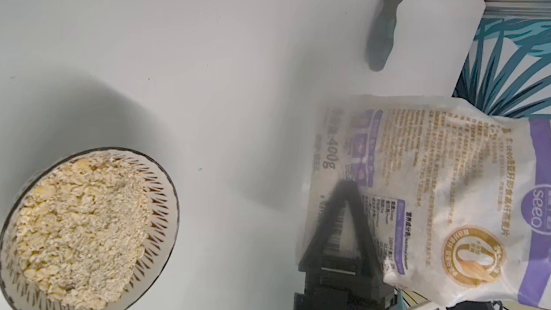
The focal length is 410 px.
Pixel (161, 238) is 5 cm above the tabletop.
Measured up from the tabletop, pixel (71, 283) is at 4 cm.
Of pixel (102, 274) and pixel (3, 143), pixel (3, 143) is lower.
